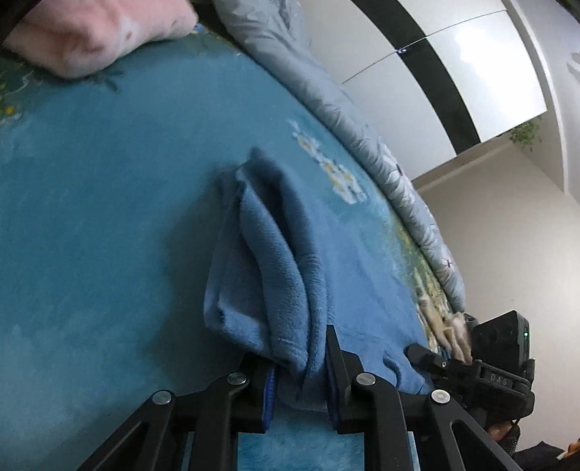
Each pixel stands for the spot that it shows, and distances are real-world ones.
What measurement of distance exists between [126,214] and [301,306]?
0.10 meters

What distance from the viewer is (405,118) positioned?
5.291 ft

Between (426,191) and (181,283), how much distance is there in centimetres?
387.8

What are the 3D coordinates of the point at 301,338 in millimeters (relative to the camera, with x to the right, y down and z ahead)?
(4, 38, 86)

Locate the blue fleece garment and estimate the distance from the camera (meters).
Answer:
(277, 265), 0.102 meters

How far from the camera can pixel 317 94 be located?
20.73 inches

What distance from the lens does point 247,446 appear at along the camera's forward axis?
94 mm

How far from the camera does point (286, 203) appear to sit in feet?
0.43

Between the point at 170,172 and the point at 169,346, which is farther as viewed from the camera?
the point at 170,172

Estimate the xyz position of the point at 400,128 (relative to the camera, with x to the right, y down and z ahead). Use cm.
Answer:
(85.0, -86.5, 167.5)

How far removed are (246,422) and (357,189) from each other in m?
0.50

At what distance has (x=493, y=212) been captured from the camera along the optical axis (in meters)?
2.23

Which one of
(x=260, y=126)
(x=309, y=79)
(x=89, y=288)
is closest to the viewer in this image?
(x=89, y=288)

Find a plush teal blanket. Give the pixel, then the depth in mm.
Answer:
[92, 225], 94 mm

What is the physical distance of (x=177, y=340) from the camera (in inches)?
4.08

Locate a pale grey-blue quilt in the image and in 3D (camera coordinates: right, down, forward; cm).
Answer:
(334, 104), at (10.7, -33.4, 55.6)

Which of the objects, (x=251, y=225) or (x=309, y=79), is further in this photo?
(x=309, y=79)

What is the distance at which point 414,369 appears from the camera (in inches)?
7.10

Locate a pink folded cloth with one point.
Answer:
[100, 27]

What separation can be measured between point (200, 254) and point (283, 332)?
7.8 cm

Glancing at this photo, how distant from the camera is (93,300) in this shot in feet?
0.26
